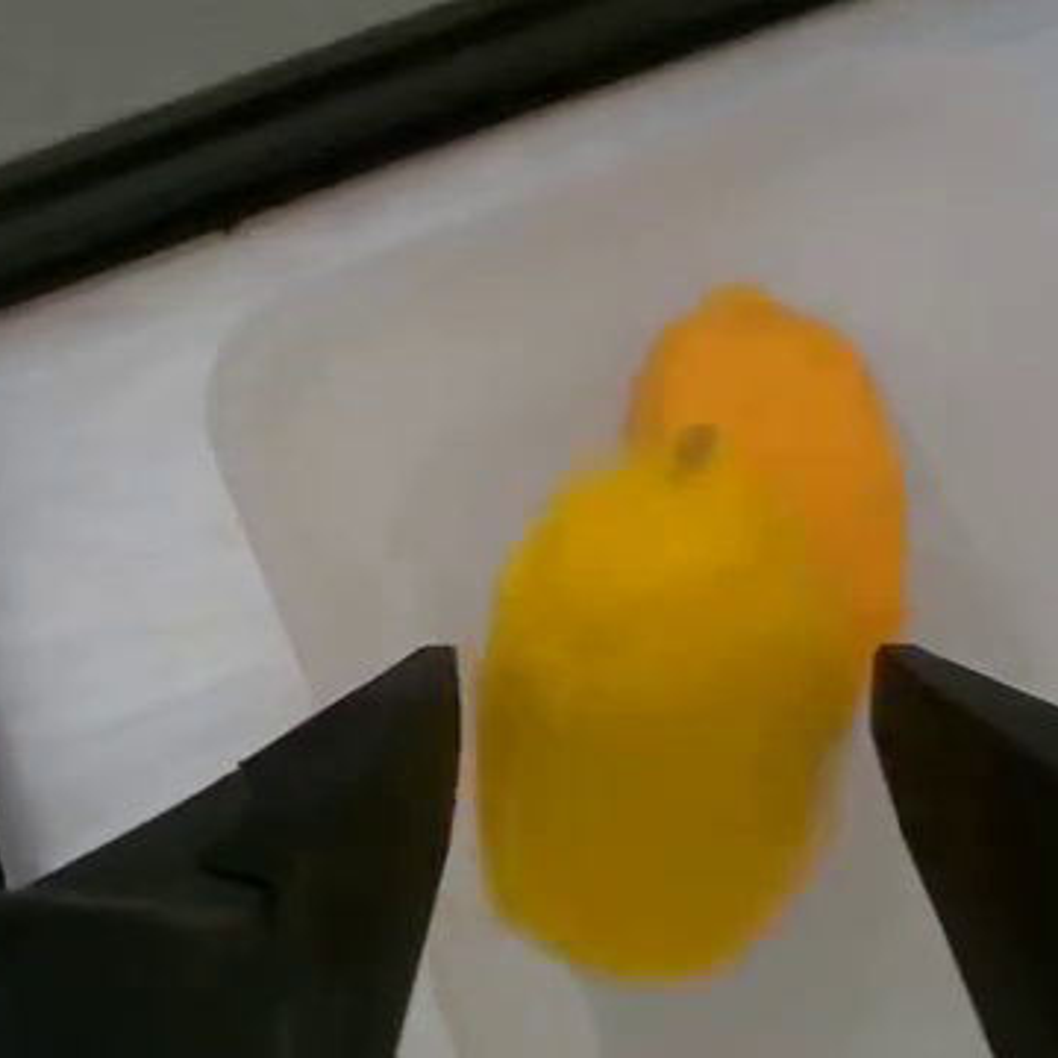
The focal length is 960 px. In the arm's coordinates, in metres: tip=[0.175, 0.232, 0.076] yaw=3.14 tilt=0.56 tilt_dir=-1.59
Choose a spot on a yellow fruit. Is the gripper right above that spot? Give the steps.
Yellow fruit: pixel (656, 721)
Spot straight below the gripper: (660, 707)
Gap right in the picture ≈ 0.000 m
Gap up in the picture ≈ -0.001 m
Picture right, in the arm's axes = (cos(yaw), sin(yaw)) = (cos(3.14), sin(3.14)) = (-1.000, 0.002)
Picture up, in the arm's axes = (-sin(yaw), cos(yaw)) = (-0.002, -1.000)
Move = gap right × picture right + gap up × picture up = 0.000 × (-1.000, 0.002) + (-0.001) × (-0.002, -1.000) = (0.000, 0.001) m
Target = tip + move = (0.175, 0.232) + (0.000, 0.001) = (0.175, 0.233) m
Length of the move = √(0.000² + 0.001²) = 0.001 m
Lined up (within 0.02 m)? 0.001 < 0.02, so yes
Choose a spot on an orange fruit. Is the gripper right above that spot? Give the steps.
Orange fruit: pixel (789, 442)
Spot straight below the gripper: (660, 707)
Gap right in the picture ≈ 0.024 m
Gap up in the picture ≈ 0.043 m
Picture right, in the arm's axes = (cos(yaw), sin(yaw)) = (cos(3.14), sin(3.14)) = (-1.000, 0.002)
Picture up, in the arm's axes = (-sin(yaw), cos(yaw)) = (-0.002, -1.000)
Move = gap right × picture right + gap up × picture up = 0.024 × (-1.000, 0.002) + 0.043 × (-0.002, -1.000) = (-0.024, -0.043) m
Target = tip + move = (0.175, 0.232) + (-0.024, -0.043) = (0.151, 0.189) m
Length of the move = √((-0.024)² + (-0.043)²) = 0.049 m
Lined up (within 0.02 m)? 0.049 ≥ 0.02, so no
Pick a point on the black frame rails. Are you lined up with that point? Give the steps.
Black frame rails: pixel (218, 163)
Spot straight below the gripper: (660, 707)
Gap right in the picture ≈ -0.085 m
Gap up in the picture ≈ 0.116 m
Picture right, in the arm's axes = (cos(yaw), sin(yaw)) = (cos(3.14), sin(3.14)) = (-1.000, 0.002)
Picture up, in the arm's axes = (-sin(yaw), cos(yaw)) = (-0.002, -1.000)
Move = gap right × picture right + gap up × picture up = -0.085 × (-1.000, 0.002) + 0.116 × (-0.002, -1.000) = (0.085, -0.116) m
Target = tip + move = (0.175, 0.232) + (0.085, -0.116) = (0.260, 0.116) m
Length of the move = √(0.085² + (-0.116)²) = 0.144 m
Lined up (within 0.02 m)? 0.144 ≥ 0.02, so no
